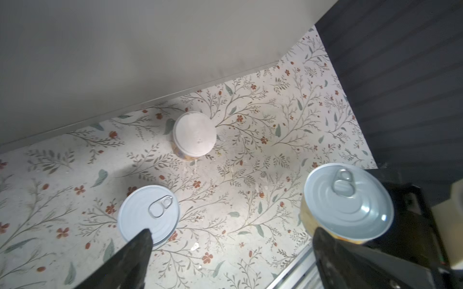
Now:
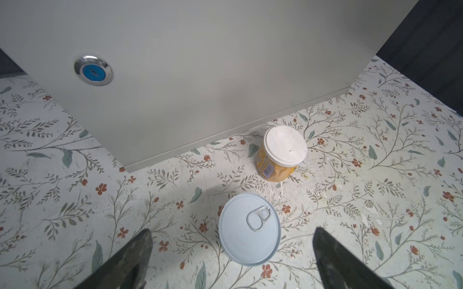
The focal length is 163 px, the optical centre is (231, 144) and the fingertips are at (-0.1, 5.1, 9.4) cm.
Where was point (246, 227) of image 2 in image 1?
[147, 216]
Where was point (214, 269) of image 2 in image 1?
[122, 242]
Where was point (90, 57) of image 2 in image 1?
out of view
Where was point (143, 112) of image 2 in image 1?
out of view
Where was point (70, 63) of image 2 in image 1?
out of view
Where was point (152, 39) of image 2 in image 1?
out of view
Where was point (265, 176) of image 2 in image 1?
[179, 156]
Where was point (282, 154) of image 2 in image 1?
[189, 146]
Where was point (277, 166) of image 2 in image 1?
[186, 155]
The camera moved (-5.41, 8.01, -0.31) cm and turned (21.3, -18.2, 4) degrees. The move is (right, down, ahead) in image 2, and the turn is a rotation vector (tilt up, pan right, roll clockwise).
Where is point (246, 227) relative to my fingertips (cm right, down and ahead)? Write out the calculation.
Same point in image 1: (147, 216)
Lens distortion: small
Corrected for the turn = (147, 216) rotated by (-21.3, 18.2, -4) degrees = (200, 298)
Parallax in y = 298 − 227 = 71 px
Pixels from centre = 298 − 144 = 154 px
Depth = (focal length × move down − pixels from centre × move ahead) ÷ parallax = (163 × 8.01 − 154 × (-0.31)) ÷ 71 = (1305.63 − (-47.74)) ÷ 71 = 1353.37 ÷ 71 = 19.1 cm
Right of the camera ≈ 1.7 cm
Down from the camera ≈ 9.2 cm
Offset = (right, down, depth) − fingertips = (1.7, 9.2, 19.1) − (-0.1, 5.1, 9.4) = (1.8, 4.1, 9.7) cm
Would closing now pinch that exact spot? no
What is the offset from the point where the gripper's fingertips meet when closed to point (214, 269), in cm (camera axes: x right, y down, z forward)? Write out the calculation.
Same point in image 1: (122, 242)
Lens distortion: small
Corrected for the turn = (122, 242) rotated by (-21.3, 18.2, -4) degrees = (172, 332)
Parallax in y = 332 − 269 = 63 px
Pixels from centre = 332 − 144 = 188 px
Depth = (focal length × move down − pixels from centre × move ahead) ÷ parallax = (163 × 8.01 − 188 × (-0.31)) ÷ 63 = (1305.63 − (-58.28)) ÷ 63 = 1363.91 ÷ 63 = 21.6 cm
Right of the camera ≈ -2.3 cm
Down from the camera ≈ 15.5 cm
Offset = (right, down, depth) − fingertips = (-2.3, 15.5, 21.6) − (-0.1, 5.1, 9.4) = (-2.2, 10.4, 12.2) cm
Would closing now pinch that exact spot? no
